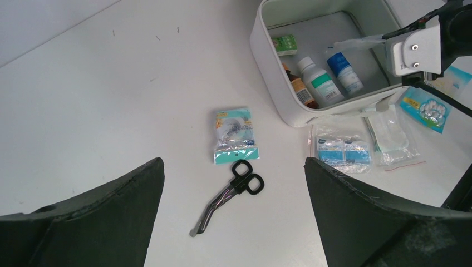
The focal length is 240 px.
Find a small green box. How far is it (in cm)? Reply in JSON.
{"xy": [285, 44], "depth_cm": 44.9}
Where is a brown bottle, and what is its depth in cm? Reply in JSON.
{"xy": [297, 89], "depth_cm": 40.4}
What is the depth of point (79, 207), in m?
0.076
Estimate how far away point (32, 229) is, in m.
0.054
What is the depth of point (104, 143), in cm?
39.3
